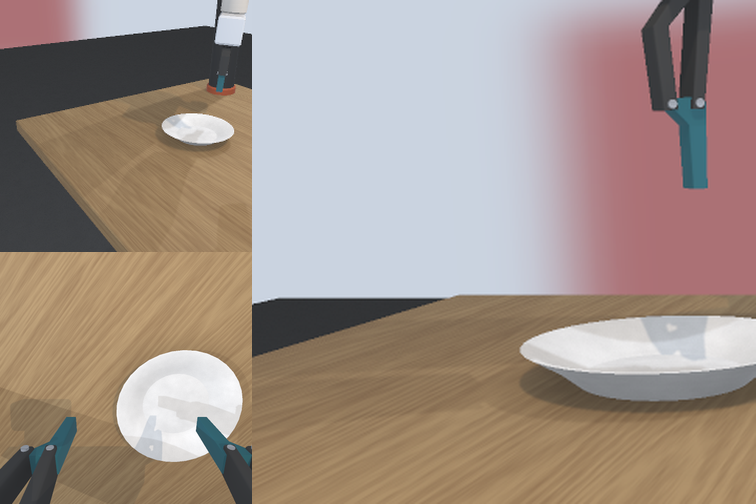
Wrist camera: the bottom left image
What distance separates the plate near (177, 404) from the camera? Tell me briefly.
Close to 281 mm.

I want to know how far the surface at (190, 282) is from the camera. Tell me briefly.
Estimated at 231 mm.

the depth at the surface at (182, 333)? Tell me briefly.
Around 251 mm.

